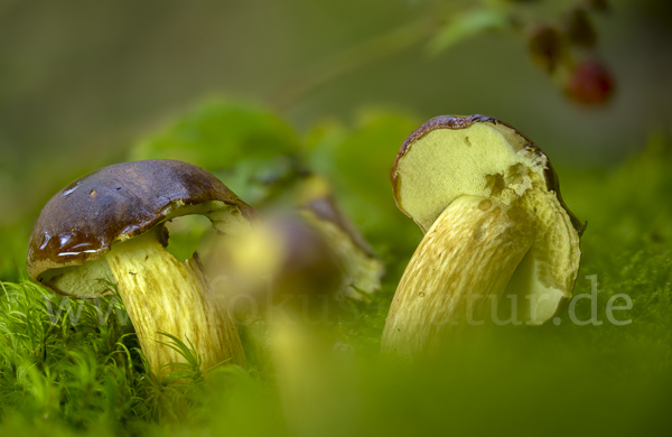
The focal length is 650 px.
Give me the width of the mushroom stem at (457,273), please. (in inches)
Around 1.2 in across.
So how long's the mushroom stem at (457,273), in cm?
It comes to about 6.1 cm.
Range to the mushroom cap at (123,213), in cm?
18.6 cm, roughly.
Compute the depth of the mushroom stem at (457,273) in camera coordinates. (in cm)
About 20.9 cm from the camera.
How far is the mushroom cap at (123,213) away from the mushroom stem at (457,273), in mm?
The distance is about 104 mm.
